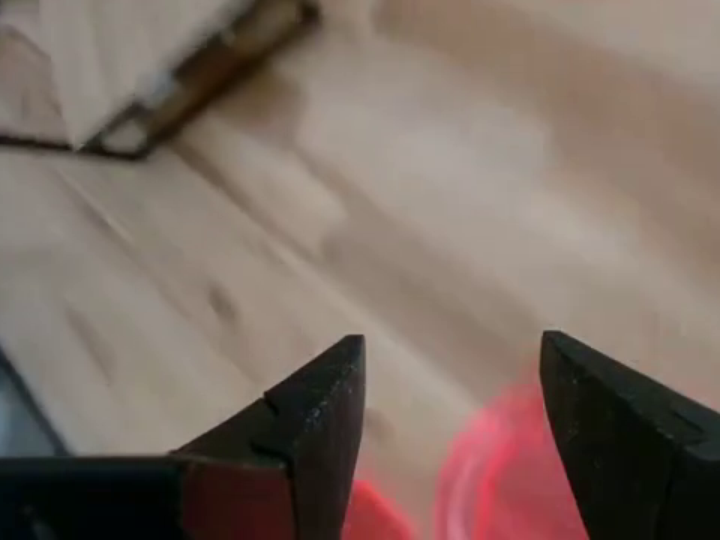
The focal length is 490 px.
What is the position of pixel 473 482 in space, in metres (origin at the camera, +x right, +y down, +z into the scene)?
(0.057, 0.107, 0.239)

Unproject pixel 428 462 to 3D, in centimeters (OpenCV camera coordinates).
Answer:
(3.6, 10.2, 25.4)

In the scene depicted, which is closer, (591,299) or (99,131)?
(591,299)

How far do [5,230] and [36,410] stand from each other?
0.192 m

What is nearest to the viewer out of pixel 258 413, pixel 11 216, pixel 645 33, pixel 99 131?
pixel 258 413

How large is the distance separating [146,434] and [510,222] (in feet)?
1.152

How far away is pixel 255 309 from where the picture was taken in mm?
324

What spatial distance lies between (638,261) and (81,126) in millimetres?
347

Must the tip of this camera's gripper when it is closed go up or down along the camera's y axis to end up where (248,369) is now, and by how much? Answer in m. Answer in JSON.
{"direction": "down", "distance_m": 0.048}

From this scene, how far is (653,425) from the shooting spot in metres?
0.061

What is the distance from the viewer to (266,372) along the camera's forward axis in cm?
32.3

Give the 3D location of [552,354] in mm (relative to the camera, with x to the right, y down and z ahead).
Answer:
(38, 17, 92)

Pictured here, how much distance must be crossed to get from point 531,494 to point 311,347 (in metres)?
0.146

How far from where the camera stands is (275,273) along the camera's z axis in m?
0.311

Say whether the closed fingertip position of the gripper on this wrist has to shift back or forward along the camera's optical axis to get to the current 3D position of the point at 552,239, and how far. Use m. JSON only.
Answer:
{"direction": "forward", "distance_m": 0.100}

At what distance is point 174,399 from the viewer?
38.8 centimetres

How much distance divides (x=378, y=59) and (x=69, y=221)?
347 millimetres

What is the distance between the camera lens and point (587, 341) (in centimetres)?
20.1

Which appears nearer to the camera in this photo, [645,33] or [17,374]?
[645,33]

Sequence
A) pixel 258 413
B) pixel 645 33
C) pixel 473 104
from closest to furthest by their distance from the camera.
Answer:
pixel 258 413, pixel 645 33, pixel 473 104

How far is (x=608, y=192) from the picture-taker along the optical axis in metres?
0.192

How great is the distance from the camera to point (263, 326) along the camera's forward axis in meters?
0.322

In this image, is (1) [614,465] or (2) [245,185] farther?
(2) [245,185]

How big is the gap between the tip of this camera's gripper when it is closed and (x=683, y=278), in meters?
0.127

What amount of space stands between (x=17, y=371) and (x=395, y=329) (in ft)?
1.631

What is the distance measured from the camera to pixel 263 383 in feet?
1.069

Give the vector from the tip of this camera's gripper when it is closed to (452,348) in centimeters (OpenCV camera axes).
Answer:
(2.5, 2.1, 13.3)
